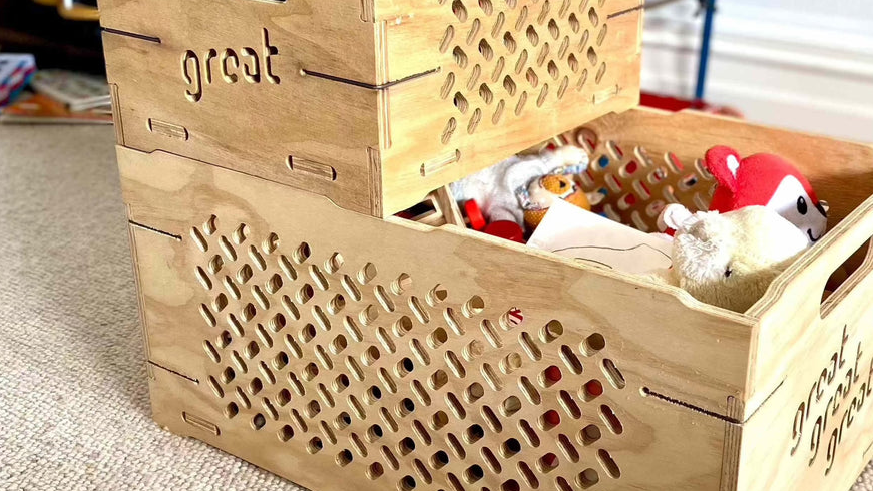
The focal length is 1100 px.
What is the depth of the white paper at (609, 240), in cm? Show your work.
Opposite edges: (530, 235), (673, 280)
Physical size: about 13.6 cm
Size in pixels = sqrt((673 - 530)^2 + (280 - 235)^2) = 150 px
Distance = focal length * physical size / size in pixels = 1100 * 13.6 / 150 = 99.7 cm
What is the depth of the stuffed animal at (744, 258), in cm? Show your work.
Opposite edges: (672, 245), (810, 245)
Physical size: about 10.6 cm
Size in pixels = 810 - 672 = 138 px
Distance = focal length * physical size / size in pixels = 1100 * 10.6 / 138 = 84.5 cm
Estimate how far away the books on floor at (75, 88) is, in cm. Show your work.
Opposite edges: (30, 83), (111, 98)
Physical size: about 15.8 cm
Size in pixels = sqrt((111 - 30)^2 + (98 - 83)^2) = 82 px
Distance = focal length * physical size / size in pixels = 1100 * 15.8 / 82 = 212.0 cm
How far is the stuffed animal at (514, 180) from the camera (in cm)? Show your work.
Opposite edges: (456, 201), (579, 147)
Physical size: about 13.7 cm
Size in pixels = sqrt((579 - 456)^2 + (201 - 147)^2) = 134 px
Distance = focal length * physical size / size in pixels = 1100 * 13.7 / 134 = 112.5 cm
